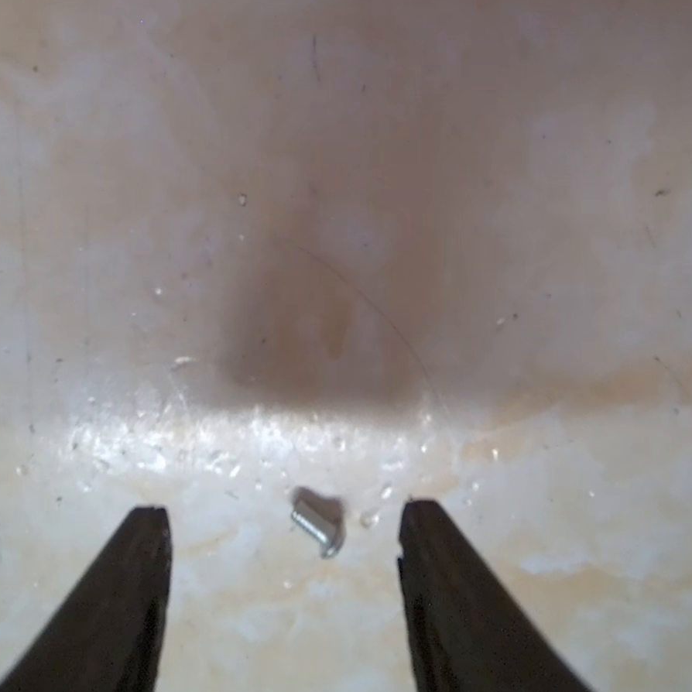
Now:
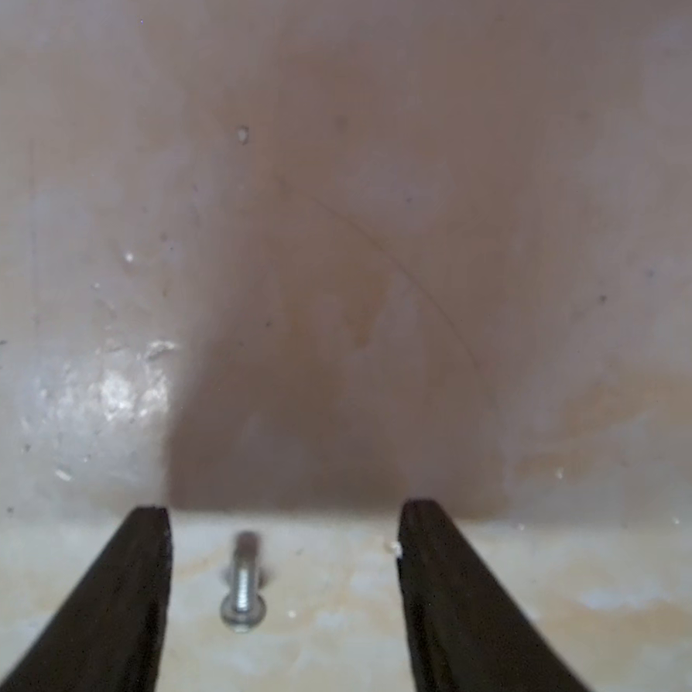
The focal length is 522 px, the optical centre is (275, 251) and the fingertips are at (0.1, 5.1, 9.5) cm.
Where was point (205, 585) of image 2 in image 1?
[217, 561]
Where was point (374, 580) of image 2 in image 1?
[354, 553]
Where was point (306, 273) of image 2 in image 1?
[291, 301]
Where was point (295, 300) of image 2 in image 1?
[283, 322]
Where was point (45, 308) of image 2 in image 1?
[93, 332]
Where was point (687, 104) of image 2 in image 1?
[562, 171]
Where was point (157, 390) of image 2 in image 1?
[178, 395]
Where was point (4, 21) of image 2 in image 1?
[70, 123]
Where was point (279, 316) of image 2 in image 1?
[271, 334]
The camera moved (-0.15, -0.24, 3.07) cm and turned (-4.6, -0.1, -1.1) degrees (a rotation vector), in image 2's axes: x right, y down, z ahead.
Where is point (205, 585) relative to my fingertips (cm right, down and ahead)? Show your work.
In image 1: (217, 561)
Lens distortion: small
Without the rotation = (217, 561) rotated by (4.6, 0.1, 1.1) degrees = (215, 506)
Disparity in y = 506 - 585 = -79 px
Pixels from centre = 506 - 251 = 255 px
Depth = (focal length * move down - pixels from centre * move ahead) / disparity = (522 * (-0.24) - 255 * 3.07) / (-79) = (-125.28 - 782.85) / (-79) = -908.13 / (-79) = 11.5 cm
Right of the camera ~ -1.6 cm
Down from the camera ~ 6.9 cm
From the fingertips = (right, down, depth) - fingertips = (-1.6, 6.9, 11.5) - (0.1, 5.1, 9.5) = (-1.7, 1.8, 2.0) cm
Between the fingers? no
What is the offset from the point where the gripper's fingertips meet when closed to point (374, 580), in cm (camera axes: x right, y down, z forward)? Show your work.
In image 1: (354, 553)
Lens distortion: small
Without the rotation = (354, 553) rotated by (4.6, 0.1, 1.1) degrees = (346, 501)
Disparity in y = 501 - 580 = -79 px
Pixels from centre = 501 - 251 = 250 px
Depth = (focal length * move down - pixels from centre * move ahead) / disparity = (522 * (-0.24) - 250 * 3.07) / (-79) = (-125.28 - 767.5) / (-79) = -892.78 / (-79) = 11.3 cm
Right of the camera ~ 2.1 cm
Down from the camera ~ 6.7 cm
From the fingertips = (right, down, depth) - fingertips = (2.1, 6.7, 11.3) - (0.1, 5.1, 9.5) = (2.0, 1.6, 1.8) cm
Between the fingers? no
